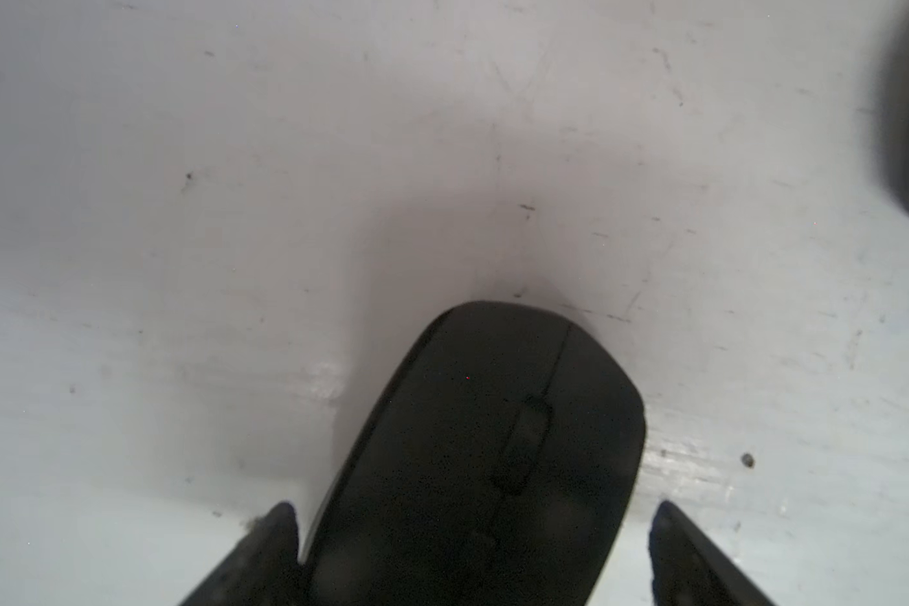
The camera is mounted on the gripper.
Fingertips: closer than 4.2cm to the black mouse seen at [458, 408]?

Yes.

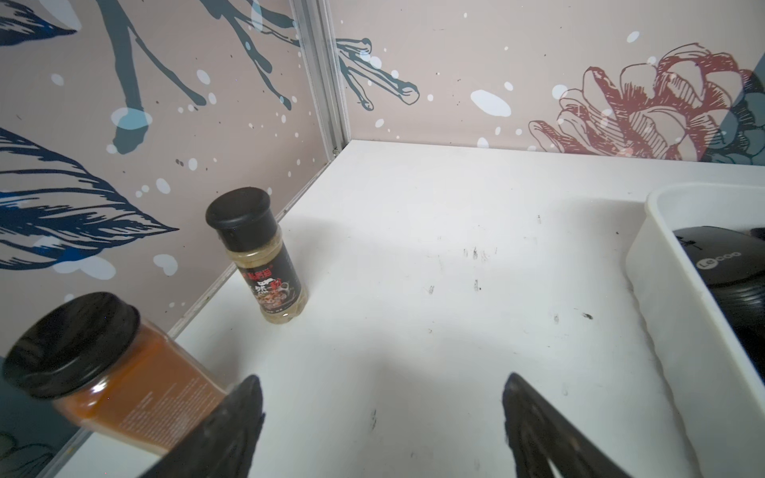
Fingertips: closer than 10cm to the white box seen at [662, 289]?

No.

